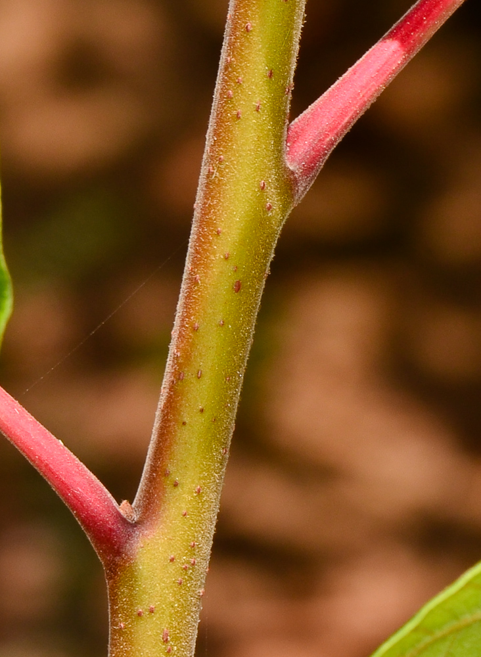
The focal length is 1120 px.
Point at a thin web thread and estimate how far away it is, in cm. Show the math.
Position in the image: (104, 321)
Endpoints: (21, 396), (188, 241)
Span in pixels = √((188 − 21)² + (396 − 241)²) = 228 px
Physical span ≈ 2.5 cm
Depth = focal length × physical span / span in pixels = 1120 × 2.5 / 228 = 12.3 cm
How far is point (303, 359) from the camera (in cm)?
12.7
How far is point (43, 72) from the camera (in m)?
0.123
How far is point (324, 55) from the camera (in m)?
0.121
